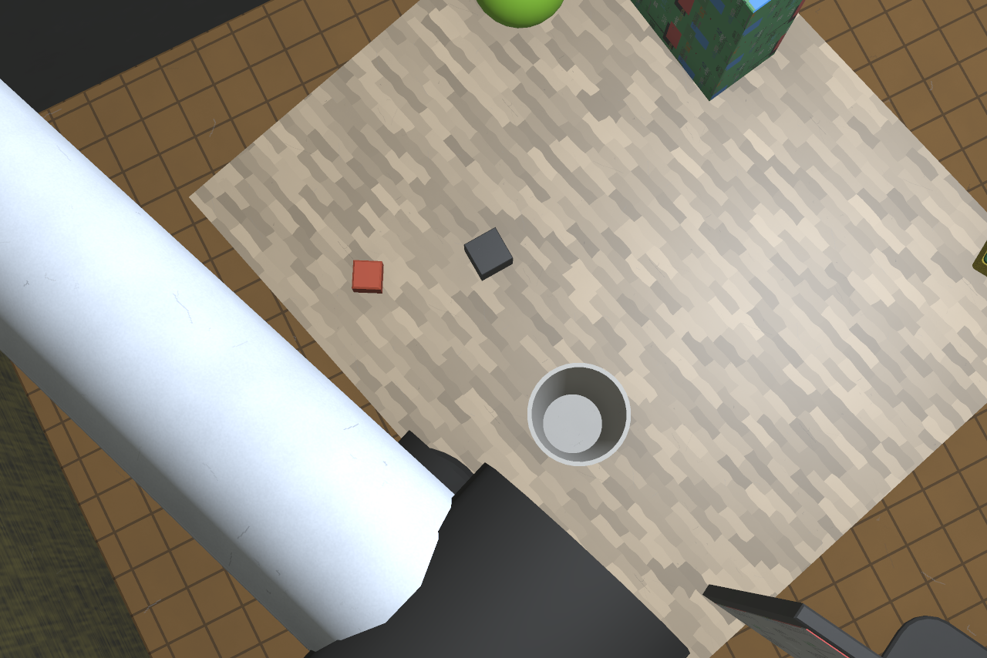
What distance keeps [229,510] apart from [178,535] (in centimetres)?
70.7

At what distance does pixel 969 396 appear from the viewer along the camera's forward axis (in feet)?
3.862

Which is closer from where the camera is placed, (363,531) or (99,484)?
(363,531)

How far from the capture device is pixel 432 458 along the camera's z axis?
40.70 inches

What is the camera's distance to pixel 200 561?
1.163 m

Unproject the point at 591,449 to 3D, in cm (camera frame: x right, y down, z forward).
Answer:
(7.0, 8.6, 115.3)

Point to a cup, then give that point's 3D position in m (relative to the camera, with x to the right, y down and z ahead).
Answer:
(579, 414), at (0.062, 0.062, 1.171)

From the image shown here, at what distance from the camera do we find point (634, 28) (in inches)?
47.76

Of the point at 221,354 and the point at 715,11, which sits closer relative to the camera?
the point at 221,354

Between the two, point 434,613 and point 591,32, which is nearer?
point 434,613

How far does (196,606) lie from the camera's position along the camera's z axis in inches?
45.62

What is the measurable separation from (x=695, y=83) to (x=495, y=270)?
20.8 cm

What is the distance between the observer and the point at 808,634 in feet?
2.452

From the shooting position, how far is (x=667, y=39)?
1.197 m

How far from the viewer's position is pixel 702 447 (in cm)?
117.2

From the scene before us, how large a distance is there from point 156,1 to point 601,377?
0.932m

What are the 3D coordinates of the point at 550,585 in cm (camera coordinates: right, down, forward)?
(1.6, 7.2, 45.2)

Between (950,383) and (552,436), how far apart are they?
294 millimetres
